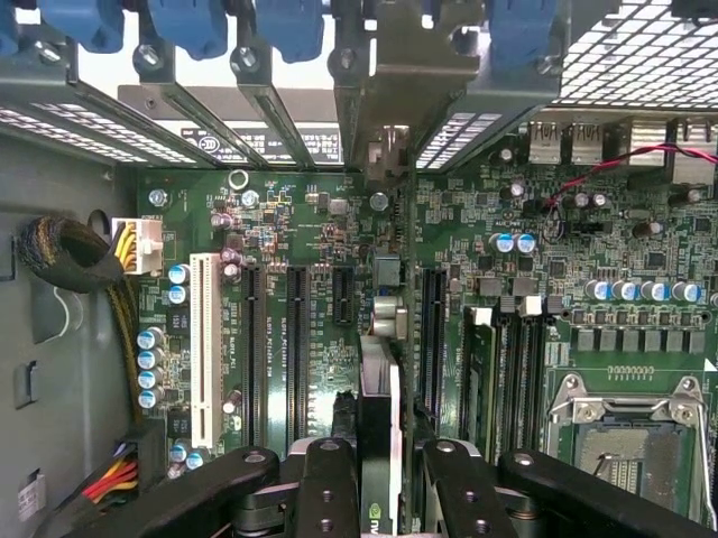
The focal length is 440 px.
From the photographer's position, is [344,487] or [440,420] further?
[440,420]

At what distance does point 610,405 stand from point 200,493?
0.632 ft

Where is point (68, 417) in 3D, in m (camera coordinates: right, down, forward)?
(-0.111, 0.055, 0.168)

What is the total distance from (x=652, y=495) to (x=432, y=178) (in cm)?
18.5

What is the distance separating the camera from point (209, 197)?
201 mm

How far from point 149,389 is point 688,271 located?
0.26m

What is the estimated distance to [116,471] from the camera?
0.18 m

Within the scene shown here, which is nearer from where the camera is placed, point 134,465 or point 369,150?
point 369,150

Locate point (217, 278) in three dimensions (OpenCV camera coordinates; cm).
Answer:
(-6.3, 0.2, 19.7)

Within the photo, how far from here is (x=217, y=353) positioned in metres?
0.20

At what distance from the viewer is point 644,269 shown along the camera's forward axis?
204mm

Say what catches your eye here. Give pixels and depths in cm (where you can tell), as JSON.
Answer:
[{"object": "green motherboard", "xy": [314, 235], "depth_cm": 20.2}, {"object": "gpu", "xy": [379, 421]}, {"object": "CPU socket", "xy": [628, 447], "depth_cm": 20.8}]

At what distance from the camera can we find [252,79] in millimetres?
92

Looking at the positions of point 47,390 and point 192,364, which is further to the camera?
point 192,364

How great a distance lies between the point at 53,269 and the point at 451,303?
15.5 centimetres

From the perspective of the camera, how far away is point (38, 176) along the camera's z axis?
14.9cm

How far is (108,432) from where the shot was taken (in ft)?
0.63

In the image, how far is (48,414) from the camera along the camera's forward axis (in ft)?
0.52
